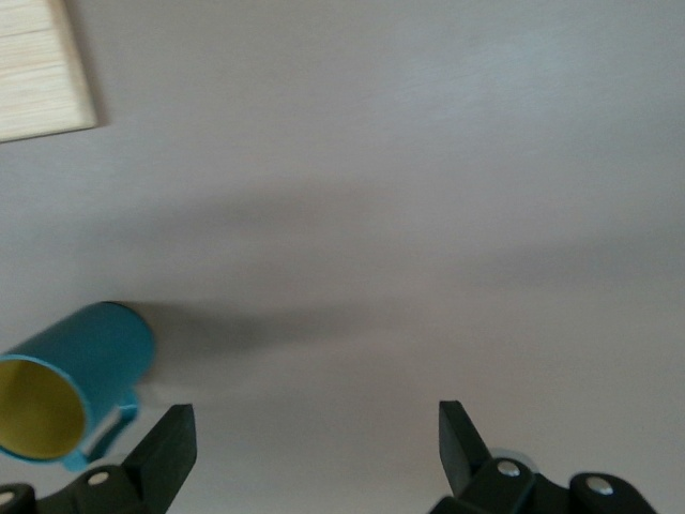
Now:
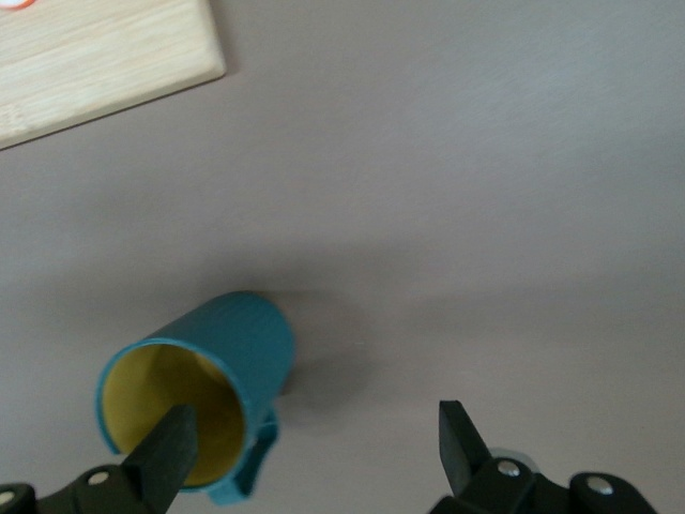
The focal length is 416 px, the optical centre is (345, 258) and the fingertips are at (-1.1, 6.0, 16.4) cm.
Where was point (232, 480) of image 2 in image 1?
[77, 453]
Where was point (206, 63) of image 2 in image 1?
[78, 120]
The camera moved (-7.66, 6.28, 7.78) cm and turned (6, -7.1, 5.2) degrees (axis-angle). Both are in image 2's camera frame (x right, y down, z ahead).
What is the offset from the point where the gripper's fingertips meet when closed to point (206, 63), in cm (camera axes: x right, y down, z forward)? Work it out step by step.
Same point in image 1: (78, 120)
Lens distortion: small
With the camera's turn undone = (78, 120) rotated by (-6, 7.1, -5.2) degrees = (143, 194)
Parallax in y = 194 - 63 = 131 px
Pixels from centre = 194 - 258 = -64 px
Depth = (focal length * move down - pixels from centre * move ahead) / parallax = (416 * 6.28 - (-64) * 7.78) / 131 = (2612.48 - (-497.92)) / 131 = 3110.4 / 131 = 23.7 cm
Right of the camera = (x - centre x) * depth / focal length = (206 - 345) * 23.7 / 416 = -7.9 cm
Down from the camera = (y - centre y) * depth / focal length = (63 - 258) * 23.7 / 416 = -11.1 cm
Offset = (right, down, depth) - fingertips = (-7.9, -11.1, 23.7) - (-1.1, 6.0, 16.4) = (-6.8, -17.1, 7.3) cm
Between the fingers? no
